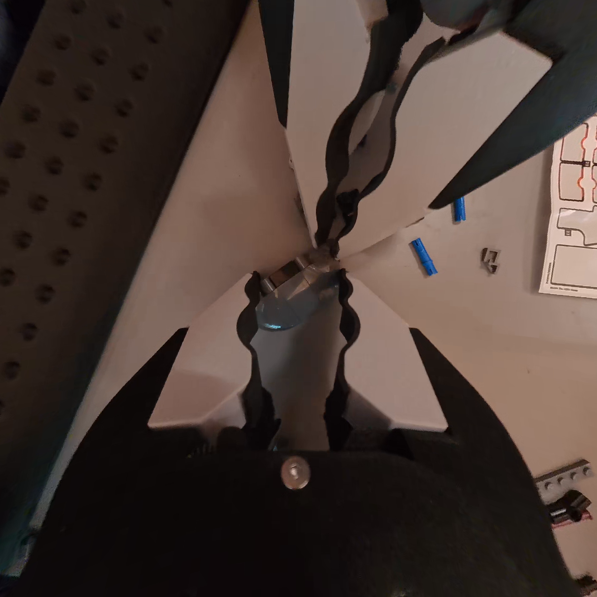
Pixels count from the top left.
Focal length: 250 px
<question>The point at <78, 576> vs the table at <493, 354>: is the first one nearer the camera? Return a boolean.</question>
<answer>True</answer>
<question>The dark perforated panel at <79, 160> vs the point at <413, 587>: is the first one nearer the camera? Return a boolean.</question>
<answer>False</answer>
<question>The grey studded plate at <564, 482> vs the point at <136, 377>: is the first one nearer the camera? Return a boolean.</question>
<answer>False</answer>
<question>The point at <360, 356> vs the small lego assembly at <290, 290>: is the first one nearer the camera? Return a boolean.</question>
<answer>True</answer>
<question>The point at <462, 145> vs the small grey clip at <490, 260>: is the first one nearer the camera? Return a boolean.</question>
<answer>True</answer>
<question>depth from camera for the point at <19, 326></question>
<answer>0.134 meters</answer>
